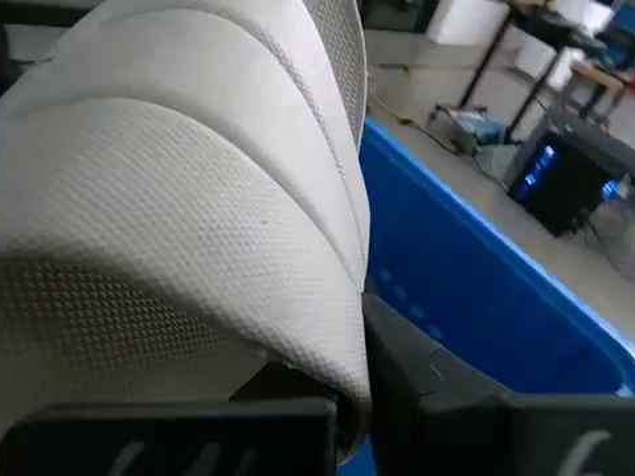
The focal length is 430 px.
What's the camera depth reading for the spot at [458, 233] in millimetres? Answer in JSON.
Answer: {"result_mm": 466}
camera to the spot at [451, 226] distance pls
Measure in millimetres. Answer in JSON.
Answer: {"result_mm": 471}
Could you estimate how far the spot at [488, 282] is from the camera in millimetres? Answer in JSON.
Answer: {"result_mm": 445}
Distance of the spot at [382, 155] from camera < 200 millimeters? Answer in JSON.
Answer: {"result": false}
distance from camera to the spot at [258, 52] in millimetres? Answer in JSON.
Answer: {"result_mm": 92}
Estimate the distance from the camera to the spot at [128, 355]. Measure in millimetres. Answer in JSON.
Answer: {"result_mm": 106}
